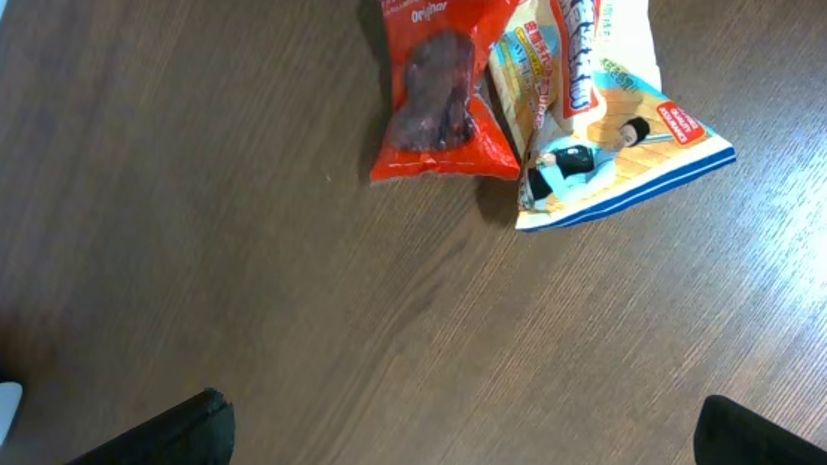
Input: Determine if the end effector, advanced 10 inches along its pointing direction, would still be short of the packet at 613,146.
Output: no
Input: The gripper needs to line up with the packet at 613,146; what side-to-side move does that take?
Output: Around 3.5 inches to the right.
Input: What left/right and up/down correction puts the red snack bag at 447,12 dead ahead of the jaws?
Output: Slide 0.4 inches to the left and 3.0 inches up.
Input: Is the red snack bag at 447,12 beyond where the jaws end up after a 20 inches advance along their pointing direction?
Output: no
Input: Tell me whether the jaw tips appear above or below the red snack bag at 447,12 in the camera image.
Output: In the camera image, the jaw tips are below the red snack bag at 447,12.
